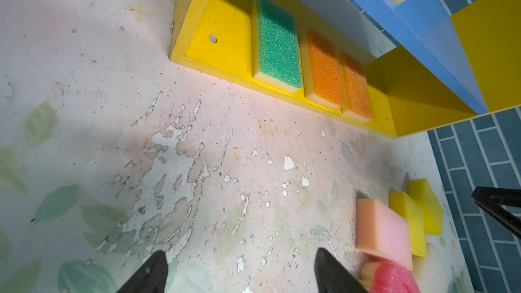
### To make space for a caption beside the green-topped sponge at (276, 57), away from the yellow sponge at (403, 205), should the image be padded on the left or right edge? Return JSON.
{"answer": "left"}

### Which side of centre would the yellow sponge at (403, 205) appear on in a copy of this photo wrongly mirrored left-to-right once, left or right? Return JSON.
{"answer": "left"}

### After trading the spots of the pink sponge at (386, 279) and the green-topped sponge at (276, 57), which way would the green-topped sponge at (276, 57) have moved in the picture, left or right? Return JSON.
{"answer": "right"}

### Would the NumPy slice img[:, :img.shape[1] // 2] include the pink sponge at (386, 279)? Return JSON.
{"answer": "no"}

